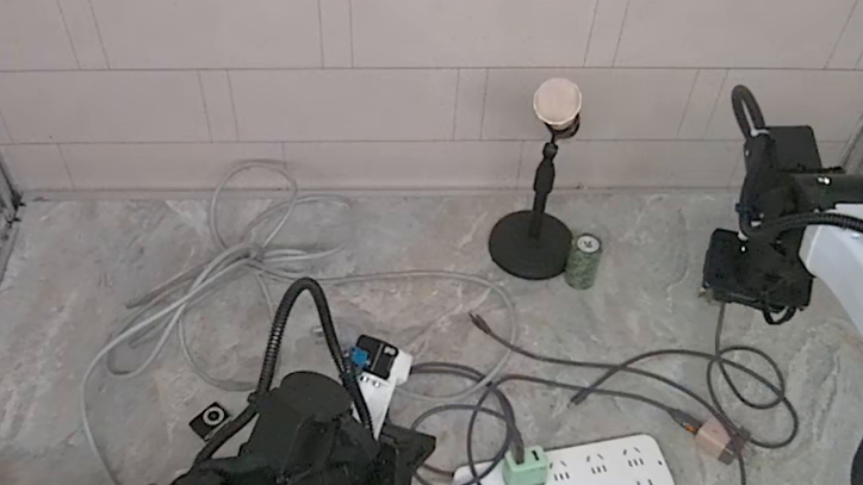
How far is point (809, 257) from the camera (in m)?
0.69
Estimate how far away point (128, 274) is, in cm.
111.9
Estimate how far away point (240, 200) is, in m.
1.20
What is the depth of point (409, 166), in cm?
121.9
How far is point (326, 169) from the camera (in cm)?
122.2
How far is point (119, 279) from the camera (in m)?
1.11
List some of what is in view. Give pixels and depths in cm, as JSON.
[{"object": "green charger plug", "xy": [526, 474], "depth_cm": 88.0}, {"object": "green camouflage tape roll", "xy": [585, 252], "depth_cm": 106.7}, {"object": "beige microphone on stand", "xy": [531, 246], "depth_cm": 113.8}]
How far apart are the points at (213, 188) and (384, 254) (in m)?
0.25
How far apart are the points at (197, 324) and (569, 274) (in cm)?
46.4
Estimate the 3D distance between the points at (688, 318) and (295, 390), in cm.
60.8
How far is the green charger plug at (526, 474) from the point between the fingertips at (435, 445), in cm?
11.2
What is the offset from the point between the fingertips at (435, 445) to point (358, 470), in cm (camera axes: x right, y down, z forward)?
-7.0, 0.0, -10.1
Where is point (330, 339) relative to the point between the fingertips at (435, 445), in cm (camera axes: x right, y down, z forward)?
-9.3, -10.9, -10.0
